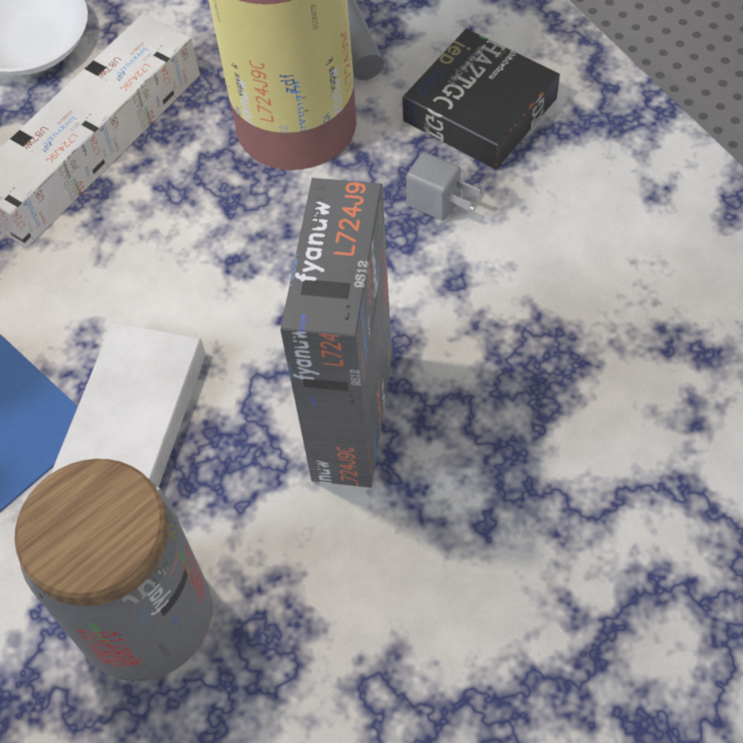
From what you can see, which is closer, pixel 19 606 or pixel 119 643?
pixel 119 643

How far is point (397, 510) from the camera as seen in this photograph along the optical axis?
0.73 meters

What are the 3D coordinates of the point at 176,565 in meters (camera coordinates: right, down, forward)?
(-0.097, 0.096, 0.608)

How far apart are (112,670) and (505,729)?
0.22m

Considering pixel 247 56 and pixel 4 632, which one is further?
pixel 247 56

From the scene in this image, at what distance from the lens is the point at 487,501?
28.86 inches

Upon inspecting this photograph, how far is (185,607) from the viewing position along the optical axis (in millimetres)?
642

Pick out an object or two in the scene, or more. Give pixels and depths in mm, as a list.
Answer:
- plug (437,186): 810 mm

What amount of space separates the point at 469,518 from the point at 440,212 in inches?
8.66

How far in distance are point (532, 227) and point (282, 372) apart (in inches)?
7.86

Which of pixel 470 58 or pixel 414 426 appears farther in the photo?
pixel 470 58

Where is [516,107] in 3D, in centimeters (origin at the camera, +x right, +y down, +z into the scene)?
(10.1, -18.4, 85.1)

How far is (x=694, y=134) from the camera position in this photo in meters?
0.87

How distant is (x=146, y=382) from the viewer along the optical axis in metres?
0.76

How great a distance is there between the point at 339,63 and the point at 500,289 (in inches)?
7.19

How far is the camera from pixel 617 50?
91.0 cm

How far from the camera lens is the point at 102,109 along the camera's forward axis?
851 mm

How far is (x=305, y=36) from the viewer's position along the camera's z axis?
0.76 m
